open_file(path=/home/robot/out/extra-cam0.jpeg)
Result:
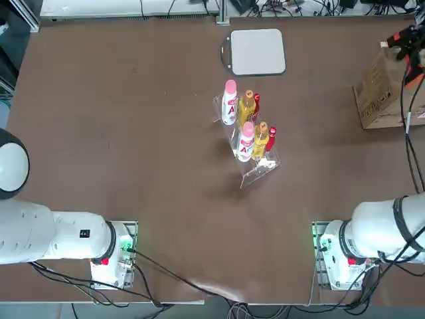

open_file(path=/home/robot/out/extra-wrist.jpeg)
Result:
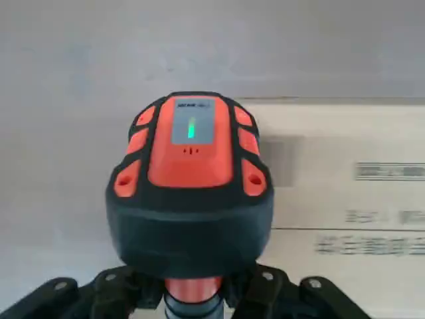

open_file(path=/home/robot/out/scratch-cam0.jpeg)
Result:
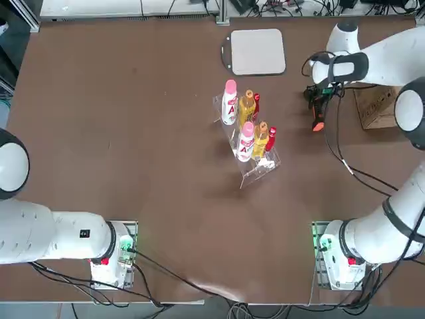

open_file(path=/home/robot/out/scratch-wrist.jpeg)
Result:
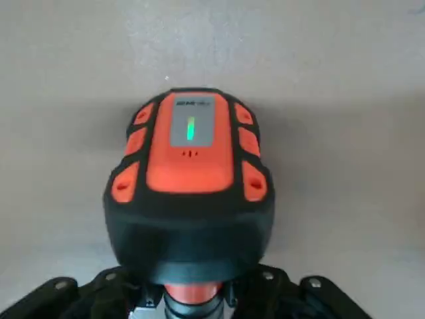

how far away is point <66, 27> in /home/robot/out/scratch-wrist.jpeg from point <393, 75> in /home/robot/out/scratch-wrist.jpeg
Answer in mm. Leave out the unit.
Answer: 205
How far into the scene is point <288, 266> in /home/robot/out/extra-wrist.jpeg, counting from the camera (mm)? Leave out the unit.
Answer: 234
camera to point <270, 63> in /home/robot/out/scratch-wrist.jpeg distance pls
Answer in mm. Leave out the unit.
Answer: 161
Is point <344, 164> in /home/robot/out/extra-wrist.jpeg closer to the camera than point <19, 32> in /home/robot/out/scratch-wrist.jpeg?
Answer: nope
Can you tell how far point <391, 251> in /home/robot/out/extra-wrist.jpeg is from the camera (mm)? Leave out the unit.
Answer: 225
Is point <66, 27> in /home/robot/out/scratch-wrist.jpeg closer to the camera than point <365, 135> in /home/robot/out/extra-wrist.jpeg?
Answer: yep
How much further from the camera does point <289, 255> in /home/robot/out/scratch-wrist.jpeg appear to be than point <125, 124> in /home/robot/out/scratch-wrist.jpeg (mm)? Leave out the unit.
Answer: 36
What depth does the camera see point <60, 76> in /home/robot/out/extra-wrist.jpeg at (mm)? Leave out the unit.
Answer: 426
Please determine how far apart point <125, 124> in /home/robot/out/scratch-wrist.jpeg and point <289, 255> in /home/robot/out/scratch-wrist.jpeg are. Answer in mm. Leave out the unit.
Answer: 158
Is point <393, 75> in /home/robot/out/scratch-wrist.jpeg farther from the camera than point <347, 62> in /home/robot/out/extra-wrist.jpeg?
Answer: nope
